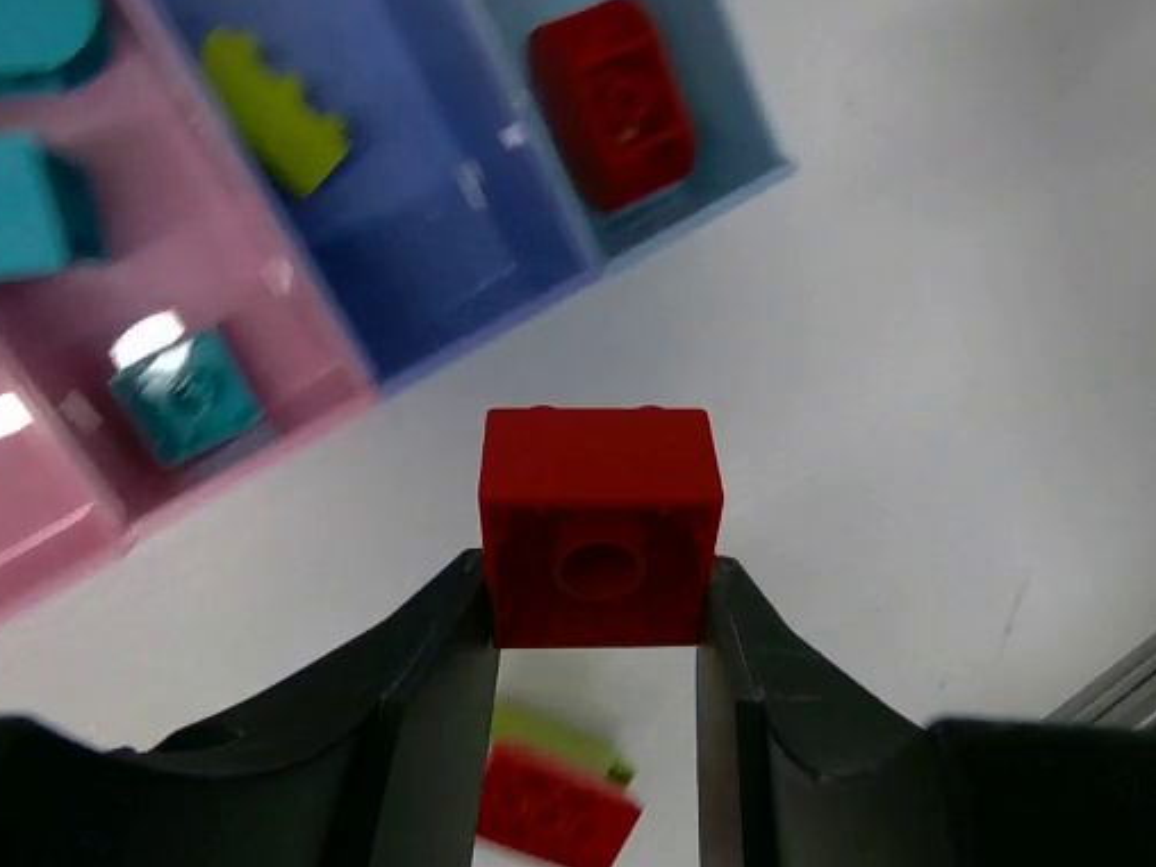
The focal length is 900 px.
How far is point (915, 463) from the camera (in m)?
0.42
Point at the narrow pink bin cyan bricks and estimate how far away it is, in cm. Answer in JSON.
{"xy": [7, 205], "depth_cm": 21.2}
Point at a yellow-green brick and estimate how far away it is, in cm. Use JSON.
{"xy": [276, 114], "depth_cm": 25.8}
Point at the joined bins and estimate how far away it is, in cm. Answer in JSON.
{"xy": [440, 296], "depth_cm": 31.7}
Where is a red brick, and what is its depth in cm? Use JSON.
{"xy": [599, 529], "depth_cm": 12.0}
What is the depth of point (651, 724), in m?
0.39
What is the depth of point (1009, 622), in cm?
45.9
